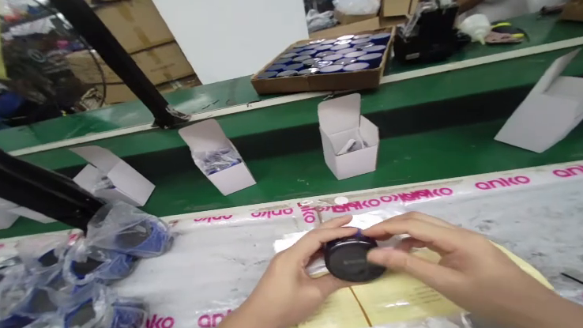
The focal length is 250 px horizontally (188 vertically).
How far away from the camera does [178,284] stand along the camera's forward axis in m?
0.290

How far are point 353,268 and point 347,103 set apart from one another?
0.908ft

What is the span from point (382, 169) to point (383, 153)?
1.76 inches

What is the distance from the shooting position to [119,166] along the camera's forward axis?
1.301 ft

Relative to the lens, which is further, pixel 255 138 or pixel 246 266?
pixel 255 138

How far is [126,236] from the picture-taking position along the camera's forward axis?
288mm

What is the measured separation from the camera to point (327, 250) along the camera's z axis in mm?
242

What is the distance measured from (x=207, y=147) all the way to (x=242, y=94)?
44.3cm

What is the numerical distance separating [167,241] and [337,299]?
243 millimetres

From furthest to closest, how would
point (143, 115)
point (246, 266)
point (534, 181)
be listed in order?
point (143, 115) > point (534, 181) > point (246, 266)

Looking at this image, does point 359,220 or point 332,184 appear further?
point 332,184

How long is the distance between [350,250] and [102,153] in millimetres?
430

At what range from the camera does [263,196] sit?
1.344 feet

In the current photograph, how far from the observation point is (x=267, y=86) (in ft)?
2.201

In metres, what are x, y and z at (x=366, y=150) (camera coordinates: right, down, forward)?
(0.112, -0.026, 0.385)

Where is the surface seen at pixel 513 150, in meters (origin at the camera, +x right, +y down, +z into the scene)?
(0.340, -0.025, 0.411)

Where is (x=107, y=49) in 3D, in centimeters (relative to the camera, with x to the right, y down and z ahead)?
(-38.4, -31.5, 51.4)

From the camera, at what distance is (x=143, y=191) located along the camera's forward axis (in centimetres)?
43.5

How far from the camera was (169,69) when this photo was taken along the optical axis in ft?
5.864

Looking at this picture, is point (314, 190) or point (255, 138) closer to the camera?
point (314, 190)

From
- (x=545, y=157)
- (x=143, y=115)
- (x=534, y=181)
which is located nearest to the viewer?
(x=534, y=181)

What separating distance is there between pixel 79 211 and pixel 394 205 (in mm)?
429

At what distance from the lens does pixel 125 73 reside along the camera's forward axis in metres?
0.554
